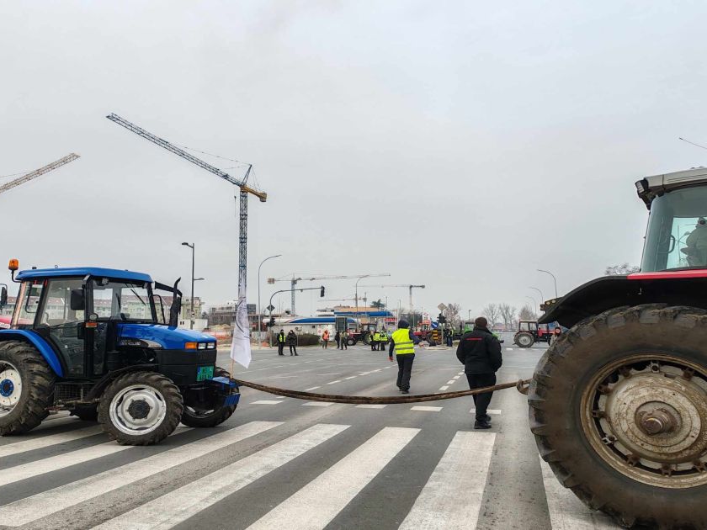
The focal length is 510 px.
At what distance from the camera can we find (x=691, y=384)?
11.1ft

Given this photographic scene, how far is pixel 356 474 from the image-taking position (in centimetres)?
500

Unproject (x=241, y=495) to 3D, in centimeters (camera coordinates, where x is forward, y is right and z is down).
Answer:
(432, -96, 197)

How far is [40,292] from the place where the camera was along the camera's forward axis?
7.35m

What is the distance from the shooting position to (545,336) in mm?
43776

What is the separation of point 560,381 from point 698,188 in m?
1.84

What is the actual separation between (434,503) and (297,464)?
1.76 m

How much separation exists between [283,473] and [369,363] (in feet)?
61.1

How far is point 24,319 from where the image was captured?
7373 millimetres

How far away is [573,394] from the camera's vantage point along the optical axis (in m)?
3.61

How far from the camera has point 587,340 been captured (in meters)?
3.59

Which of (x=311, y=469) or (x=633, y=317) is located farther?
(x=311, y=469)

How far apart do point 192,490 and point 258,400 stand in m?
6.06

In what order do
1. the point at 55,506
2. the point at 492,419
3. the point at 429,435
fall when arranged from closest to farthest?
the point at 55,506, the point at 429,435, the point at 492,419

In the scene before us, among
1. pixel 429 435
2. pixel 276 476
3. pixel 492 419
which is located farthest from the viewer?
pixel 492 419

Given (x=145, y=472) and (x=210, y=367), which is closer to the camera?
(x=145, y=472)

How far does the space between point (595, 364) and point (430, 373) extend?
14.4m

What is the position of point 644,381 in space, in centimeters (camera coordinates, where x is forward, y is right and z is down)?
(352, 198, 80)

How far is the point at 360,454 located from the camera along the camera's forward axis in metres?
5.81

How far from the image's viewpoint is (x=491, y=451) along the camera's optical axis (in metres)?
6.04

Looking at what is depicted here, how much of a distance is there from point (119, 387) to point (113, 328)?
3.42ft

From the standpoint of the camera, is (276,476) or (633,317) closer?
(633,317)

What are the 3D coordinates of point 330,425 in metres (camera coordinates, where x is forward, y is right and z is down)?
(7.69, -0.35, 2.42)
